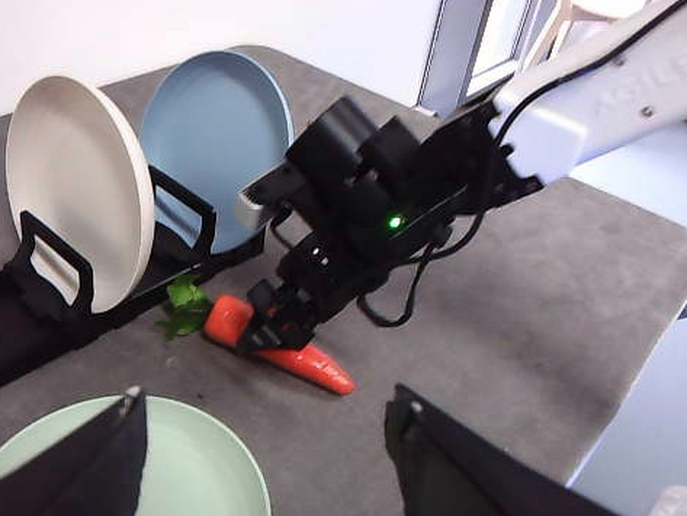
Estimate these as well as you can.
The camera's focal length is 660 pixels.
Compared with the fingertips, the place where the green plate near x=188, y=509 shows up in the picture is lower.
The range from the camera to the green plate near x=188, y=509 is 46 cm.
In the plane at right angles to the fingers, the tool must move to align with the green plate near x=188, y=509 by 6 cm left and 24 cm down.
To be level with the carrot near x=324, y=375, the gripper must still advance 37 cm.
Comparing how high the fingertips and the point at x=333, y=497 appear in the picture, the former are higher.
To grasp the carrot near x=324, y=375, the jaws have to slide right.
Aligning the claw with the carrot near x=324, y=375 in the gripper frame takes 5 cm right and 20 cm down.
